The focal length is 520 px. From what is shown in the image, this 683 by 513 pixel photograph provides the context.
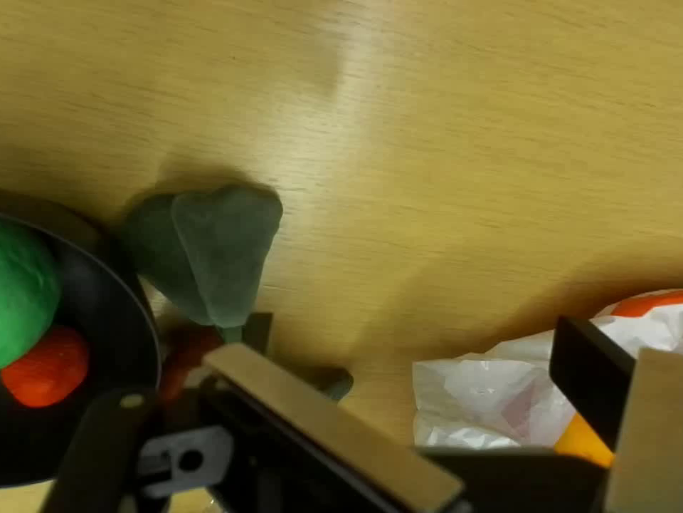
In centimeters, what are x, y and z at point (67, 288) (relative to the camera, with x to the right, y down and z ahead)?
(-15.4, 1.8, 28.7)

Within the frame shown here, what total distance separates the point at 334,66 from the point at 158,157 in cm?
10.4

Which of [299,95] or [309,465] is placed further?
[299,95]

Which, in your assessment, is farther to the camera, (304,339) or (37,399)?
(304,339)

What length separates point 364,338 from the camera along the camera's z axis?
0.369m

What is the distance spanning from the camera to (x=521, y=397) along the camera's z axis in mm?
388

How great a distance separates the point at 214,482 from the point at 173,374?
20.9 cm

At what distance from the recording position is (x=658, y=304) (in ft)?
1.224

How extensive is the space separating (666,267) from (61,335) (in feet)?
1.339

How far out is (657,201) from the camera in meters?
0.358

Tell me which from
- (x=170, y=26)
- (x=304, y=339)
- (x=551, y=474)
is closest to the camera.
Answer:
(x=551, y=474)

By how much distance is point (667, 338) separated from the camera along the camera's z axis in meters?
0.392

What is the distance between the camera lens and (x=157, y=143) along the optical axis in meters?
0.269

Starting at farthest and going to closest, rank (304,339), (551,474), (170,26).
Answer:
1. (304,339)
2. (170,26)
3. (551,474)

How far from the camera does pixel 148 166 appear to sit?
0.274 metres

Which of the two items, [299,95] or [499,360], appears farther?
[499,360]

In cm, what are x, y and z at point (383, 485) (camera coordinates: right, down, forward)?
(0.6, 3.2, 7.3)

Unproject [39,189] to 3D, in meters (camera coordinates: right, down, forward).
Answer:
(-0.159, -0.035, 0.268)

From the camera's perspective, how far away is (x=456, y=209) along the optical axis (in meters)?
0.329

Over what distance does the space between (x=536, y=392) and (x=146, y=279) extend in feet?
0.927

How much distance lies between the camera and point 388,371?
39.2cm

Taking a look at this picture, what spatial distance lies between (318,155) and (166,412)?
20.8 cm

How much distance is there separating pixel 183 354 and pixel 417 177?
0.577ft
